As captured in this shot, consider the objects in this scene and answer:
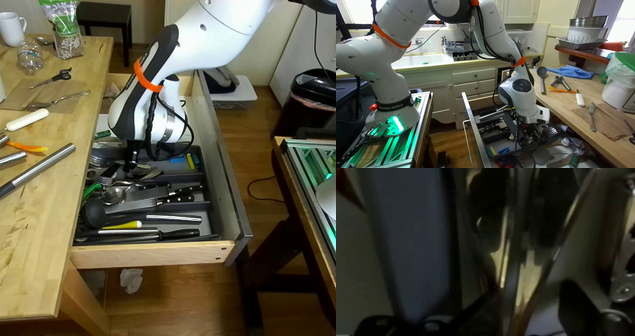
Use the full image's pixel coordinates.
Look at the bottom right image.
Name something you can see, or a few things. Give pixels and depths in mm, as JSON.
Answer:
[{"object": "grey divider wall", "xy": [409, 207], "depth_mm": 103}]

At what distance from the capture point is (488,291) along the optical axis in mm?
151

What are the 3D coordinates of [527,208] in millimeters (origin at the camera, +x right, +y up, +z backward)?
(16, 17, -133)

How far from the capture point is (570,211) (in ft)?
0.436

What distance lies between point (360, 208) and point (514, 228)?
6.2cm

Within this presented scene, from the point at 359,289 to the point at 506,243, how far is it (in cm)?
7.3

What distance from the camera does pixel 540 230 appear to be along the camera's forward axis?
139mm

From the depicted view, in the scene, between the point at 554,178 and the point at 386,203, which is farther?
the point at 554,178

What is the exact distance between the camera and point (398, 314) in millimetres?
118

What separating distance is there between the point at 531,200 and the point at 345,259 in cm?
8.4

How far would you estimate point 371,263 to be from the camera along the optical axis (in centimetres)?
14.5

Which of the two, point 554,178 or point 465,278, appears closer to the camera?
point 554,178

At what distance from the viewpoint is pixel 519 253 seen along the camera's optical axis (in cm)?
14.6

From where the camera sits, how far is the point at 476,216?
0.133m

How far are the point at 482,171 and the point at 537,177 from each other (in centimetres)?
2.1

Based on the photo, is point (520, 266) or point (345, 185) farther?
point (520, 266)

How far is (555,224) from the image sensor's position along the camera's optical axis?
0.447 feet

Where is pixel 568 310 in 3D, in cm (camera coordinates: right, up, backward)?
(3.9, -2.8, -15.7)
